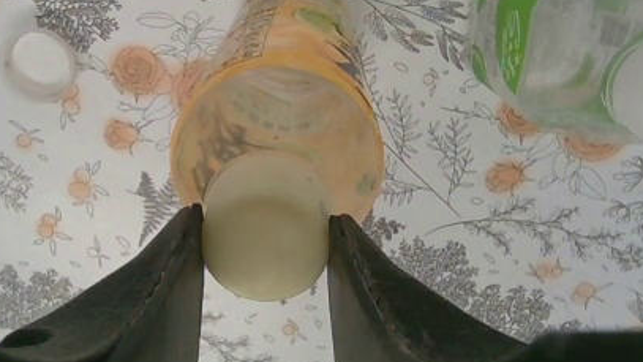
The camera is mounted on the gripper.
How wide does the white cap near (40, 64) measure? In m, please. Format: JSON -> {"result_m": 0.039}
Please compare the pale yellow cap near (264, 209) and the green bottle near (556, 51) and say which is nearer to the camera. Format: JSON -> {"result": "pale yellow cap"}
How far does the camera sit from the white cap near (40, 64)? In m, please. Format: JSON -> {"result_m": 0.346}
Depth to the amber bottle near (280, 106), please. In m, please. Format: JSON -> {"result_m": 0.167}
